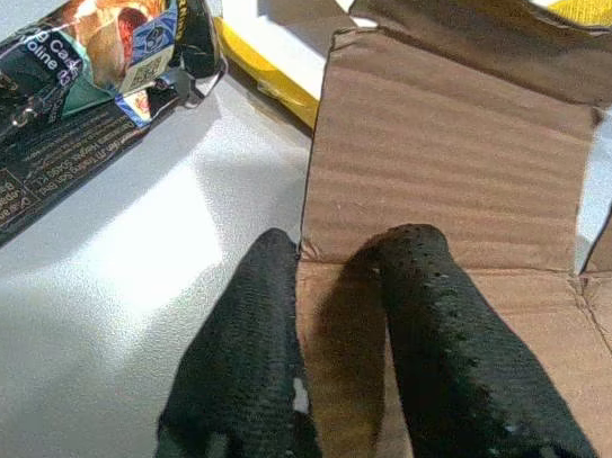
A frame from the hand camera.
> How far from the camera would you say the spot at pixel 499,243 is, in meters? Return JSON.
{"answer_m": 0.138}
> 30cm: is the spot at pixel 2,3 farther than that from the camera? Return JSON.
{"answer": false}
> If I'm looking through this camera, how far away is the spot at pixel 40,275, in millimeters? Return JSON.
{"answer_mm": 115}
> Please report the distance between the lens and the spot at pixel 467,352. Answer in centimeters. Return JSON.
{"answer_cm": 6.2}
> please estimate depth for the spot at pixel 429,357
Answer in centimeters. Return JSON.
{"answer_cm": 6.5}
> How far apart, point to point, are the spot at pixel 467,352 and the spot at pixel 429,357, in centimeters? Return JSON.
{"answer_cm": 0.6}
